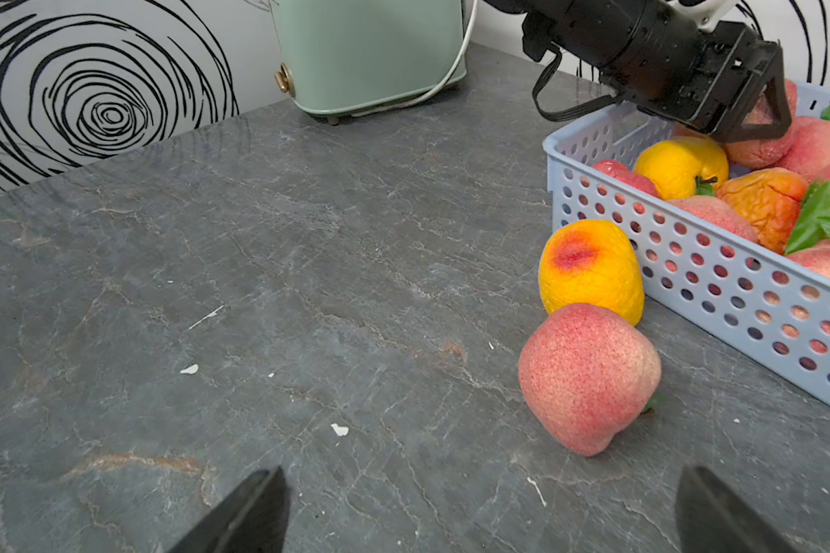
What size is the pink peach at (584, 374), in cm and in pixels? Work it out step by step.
Actual span ≈ 6.4 cm
Opposite edges: (541, 422), (631, 324)
Span in the image = √((631 - 541)² + (422 - 324)²) = 133 px
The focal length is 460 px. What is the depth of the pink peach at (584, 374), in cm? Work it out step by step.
Depth = focal length × actual span / span in the image = 460 × 6.4 / 133 = 22.1 cm
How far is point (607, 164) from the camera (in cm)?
36.7
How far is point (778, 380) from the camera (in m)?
0.285
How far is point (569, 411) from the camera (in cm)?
22.2
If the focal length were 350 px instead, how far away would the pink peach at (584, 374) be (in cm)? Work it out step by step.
Depth = focal length × actual span / span in the image = 350 × 6.4 / 133 = 16.8 cm
